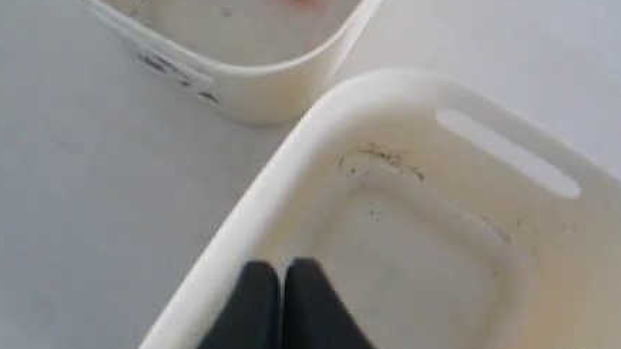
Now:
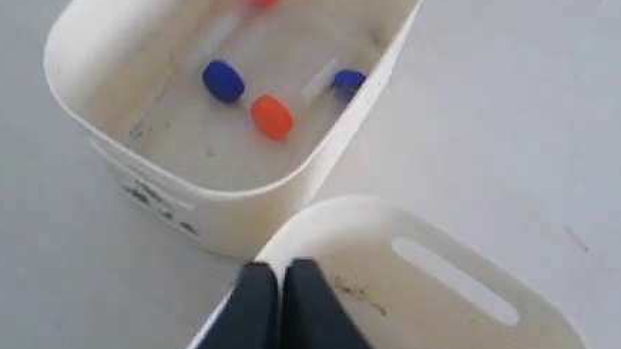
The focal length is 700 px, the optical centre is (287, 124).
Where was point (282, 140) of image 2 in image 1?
out of view
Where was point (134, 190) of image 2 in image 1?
[146, 58]
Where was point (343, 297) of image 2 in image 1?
[379, 168]
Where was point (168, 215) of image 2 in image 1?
[186, 84]
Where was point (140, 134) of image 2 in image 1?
out of view
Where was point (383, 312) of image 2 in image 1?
[422, 183]
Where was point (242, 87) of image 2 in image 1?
out of view
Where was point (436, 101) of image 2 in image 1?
out of view
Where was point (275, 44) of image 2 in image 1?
out of view
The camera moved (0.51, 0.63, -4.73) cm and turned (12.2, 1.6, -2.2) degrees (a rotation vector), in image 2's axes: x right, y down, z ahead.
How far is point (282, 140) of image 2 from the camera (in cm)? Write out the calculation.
In image 1: out of view, so can't triangulate
Depth by eye ≈ 54.9 cm
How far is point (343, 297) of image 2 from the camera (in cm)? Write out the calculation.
In image 1: (379, 168)
Lens distortion: small
Corrected for the turn = (379, 168) rotated by (-12.2, -1.6, 2.2) degrees = (357, 325)
Disparity in y = 325 - 297 = 28 px
Pixels from centre = 325 - 124 = 201 px
Depth = (focal length × move down - pixels from centre × move ahead) / disparity = (700 × 0.63 - 201 × (-4.73)) / 28 = (441 - (-950.73)) / 28 = 1391.73 / 28 = 49.7 cm
